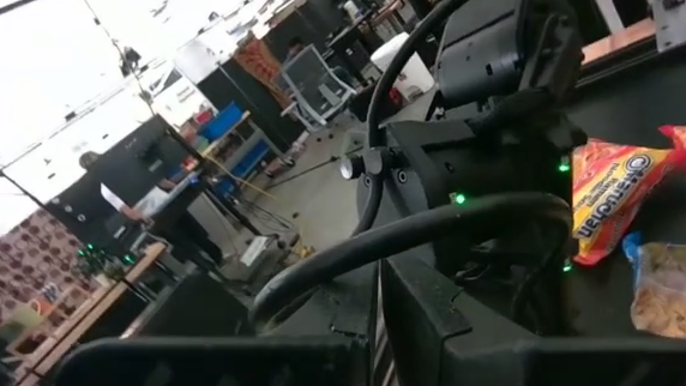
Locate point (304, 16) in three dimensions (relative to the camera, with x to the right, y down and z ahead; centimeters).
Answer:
(-43.3, -196.6, 428.3)

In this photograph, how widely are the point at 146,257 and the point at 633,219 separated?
9.040 ft

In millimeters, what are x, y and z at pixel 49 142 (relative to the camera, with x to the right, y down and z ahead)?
(-2710, -471, 3545)

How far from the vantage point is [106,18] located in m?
3.814

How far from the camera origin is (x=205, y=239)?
360.0 cm

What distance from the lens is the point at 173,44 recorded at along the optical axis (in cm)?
414.4

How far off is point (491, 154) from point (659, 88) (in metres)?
0.457

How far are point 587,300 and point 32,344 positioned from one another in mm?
3058

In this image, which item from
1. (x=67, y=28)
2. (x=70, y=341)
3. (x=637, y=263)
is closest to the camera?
(x=637, y=263)

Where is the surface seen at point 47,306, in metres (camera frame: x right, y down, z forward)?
(-1.948, 0.747, 2.536)

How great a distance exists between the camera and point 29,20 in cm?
345.3

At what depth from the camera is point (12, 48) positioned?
339.4 centimetres

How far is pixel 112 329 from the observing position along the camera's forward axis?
240.6 centimetres

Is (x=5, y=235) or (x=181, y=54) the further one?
(x=181, y=54)

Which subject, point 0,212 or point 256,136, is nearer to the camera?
point 0,212

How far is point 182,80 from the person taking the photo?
4.194 m

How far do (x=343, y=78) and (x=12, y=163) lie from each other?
3217 millimetres

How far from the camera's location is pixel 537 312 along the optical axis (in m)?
0.211

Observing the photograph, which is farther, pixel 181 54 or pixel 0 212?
pixel 181 54

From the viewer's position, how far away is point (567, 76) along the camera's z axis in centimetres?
19.6

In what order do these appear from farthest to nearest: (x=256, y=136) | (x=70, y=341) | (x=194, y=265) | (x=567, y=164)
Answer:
(x=256, y=136) > (x=194, y=265) > (x=70, y=341) > (x=567, y=164)

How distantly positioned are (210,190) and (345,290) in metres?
3.455

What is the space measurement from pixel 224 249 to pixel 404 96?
2475 millimetres
